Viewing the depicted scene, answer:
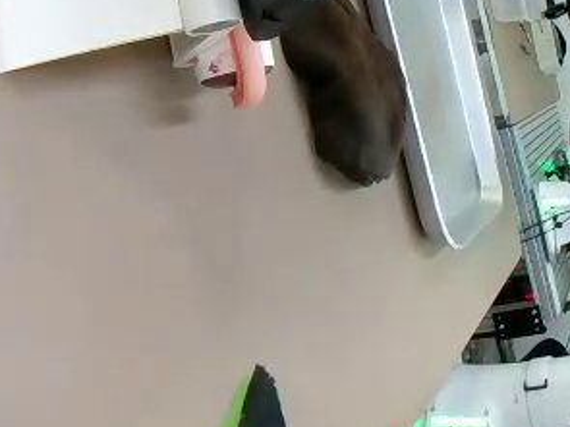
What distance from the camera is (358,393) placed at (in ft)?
1.723

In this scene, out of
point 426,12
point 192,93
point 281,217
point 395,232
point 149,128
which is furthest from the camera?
point 426,12

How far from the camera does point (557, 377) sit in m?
0.889

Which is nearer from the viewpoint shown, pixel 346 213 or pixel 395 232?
pixel 346 213

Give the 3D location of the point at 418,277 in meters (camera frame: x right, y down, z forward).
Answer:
(0.127, 0.062, 0.669)

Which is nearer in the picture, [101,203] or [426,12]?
[101,203]

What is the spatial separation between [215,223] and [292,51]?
0.164m

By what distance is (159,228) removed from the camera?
0.371 meters

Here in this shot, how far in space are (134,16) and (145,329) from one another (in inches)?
6.00

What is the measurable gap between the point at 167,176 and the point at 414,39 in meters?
0.483

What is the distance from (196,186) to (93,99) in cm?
8.6

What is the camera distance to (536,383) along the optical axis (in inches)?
35.34

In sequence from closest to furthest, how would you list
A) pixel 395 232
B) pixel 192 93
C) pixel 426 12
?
pixel 192 93
pixel 395 232
pixel 426 12

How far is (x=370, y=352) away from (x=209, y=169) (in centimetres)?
22.6

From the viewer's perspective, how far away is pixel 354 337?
0.537m

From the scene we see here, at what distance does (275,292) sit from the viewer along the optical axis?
45.6cm

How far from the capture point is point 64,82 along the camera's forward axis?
0.327m

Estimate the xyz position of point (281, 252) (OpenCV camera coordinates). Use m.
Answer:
(-0.003, 0.026, 0.469)

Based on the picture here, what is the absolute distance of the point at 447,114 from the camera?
840 mm

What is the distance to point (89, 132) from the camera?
33.8cm

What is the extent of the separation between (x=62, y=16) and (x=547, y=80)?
104.74 inches

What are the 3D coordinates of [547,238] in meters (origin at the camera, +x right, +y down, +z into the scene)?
(0.789, 0.084, 2.022)
